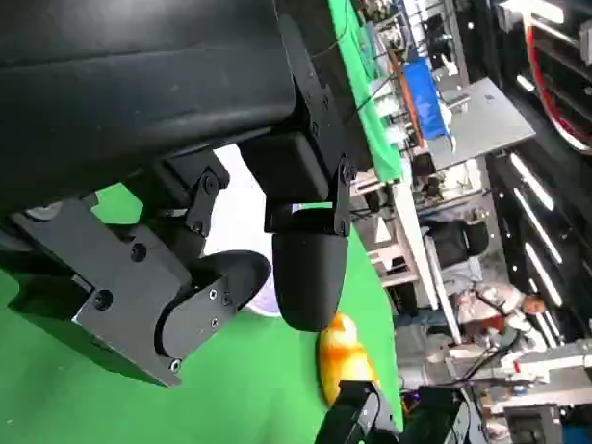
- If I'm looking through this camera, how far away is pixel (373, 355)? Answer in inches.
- about 23.3 inches
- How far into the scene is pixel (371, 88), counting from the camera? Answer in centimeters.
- about 103.6 centimeters
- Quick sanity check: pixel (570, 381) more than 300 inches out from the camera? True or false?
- false
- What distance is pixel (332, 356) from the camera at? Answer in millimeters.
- about 382 millimeters
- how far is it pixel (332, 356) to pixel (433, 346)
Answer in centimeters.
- about 274.6 centimeters
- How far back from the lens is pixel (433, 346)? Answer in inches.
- about 110.8 inches
